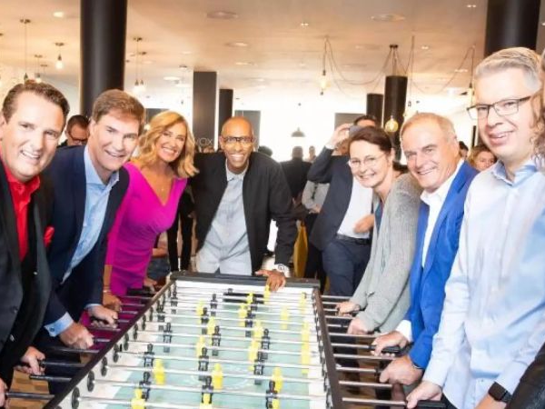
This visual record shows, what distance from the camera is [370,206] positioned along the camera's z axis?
174 inches

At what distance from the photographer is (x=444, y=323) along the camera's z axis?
2.15 meters

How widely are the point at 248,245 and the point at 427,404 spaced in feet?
7.35

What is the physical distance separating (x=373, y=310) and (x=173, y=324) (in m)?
0.84

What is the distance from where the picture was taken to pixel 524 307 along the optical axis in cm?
184

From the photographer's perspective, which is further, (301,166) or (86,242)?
(301,166)

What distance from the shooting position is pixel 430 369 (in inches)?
82.2

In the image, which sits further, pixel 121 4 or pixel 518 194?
pixel 121 4

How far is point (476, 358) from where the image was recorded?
1.94 metres

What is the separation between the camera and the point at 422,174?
98.1 inches

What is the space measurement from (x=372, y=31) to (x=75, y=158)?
8.20 metres

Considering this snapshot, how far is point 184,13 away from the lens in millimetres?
9070

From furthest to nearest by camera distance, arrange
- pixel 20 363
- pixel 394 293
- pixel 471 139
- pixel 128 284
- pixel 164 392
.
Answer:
1. pixel 471 139
2. pixel 128 284
3. pixel 394 293
4. pixel 20 363
5. pixel 164 392

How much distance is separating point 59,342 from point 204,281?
86 cm

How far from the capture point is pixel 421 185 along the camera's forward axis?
2.59 m

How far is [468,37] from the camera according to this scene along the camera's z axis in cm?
1035

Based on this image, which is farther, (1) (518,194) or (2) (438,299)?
(2) (438,299)

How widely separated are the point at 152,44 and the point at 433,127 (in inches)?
398

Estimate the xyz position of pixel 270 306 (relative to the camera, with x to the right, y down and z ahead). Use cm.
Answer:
(-1, 45, 279)

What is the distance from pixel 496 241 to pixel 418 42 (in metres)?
9.58

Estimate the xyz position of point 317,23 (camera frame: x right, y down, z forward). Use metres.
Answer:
(0.69, -2.77, 9.62)

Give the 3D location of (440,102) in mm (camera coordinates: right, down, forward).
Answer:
(5491, -3333, 20601)

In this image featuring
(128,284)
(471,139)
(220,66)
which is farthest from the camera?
(471,139)
